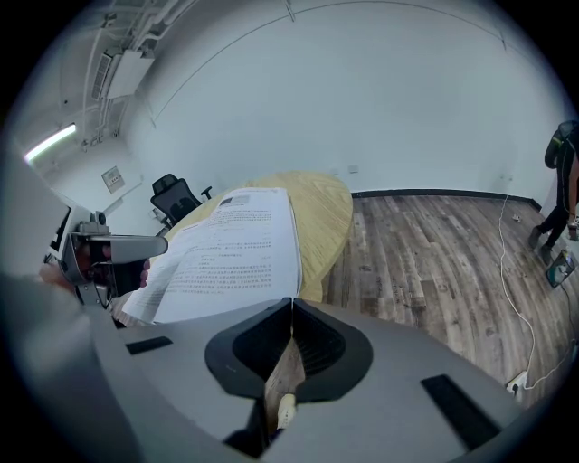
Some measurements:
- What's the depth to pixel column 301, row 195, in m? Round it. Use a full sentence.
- Pixel column 301, row 195 appears at a camera distance of 0.3 m.
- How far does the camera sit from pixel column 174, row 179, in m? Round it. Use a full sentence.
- From the lens, pixel column 174, row 179 is about 1.4 m away.
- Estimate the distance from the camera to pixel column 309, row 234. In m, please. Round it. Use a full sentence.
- The camera is separated from pixel column 309, row 234 by 0.2 m.
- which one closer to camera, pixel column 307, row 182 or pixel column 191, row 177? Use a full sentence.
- The nearer to the camera, of pixel column 307, row 182 and pixel column 191, row 177, is pixel column 307, row 182.
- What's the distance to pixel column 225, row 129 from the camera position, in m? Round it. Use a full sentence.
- The distance from the camera to pixel column 225, row 129 comes out to 1.4 m.
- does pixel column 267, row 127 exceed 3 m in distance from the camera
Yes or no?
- No.
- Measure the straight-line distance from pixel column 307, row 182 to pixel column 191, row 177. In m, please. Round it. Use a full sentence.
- The Euclidean distance from pixel column 307, row 182 to pixel column 191, row 177 measures 2.6 m.
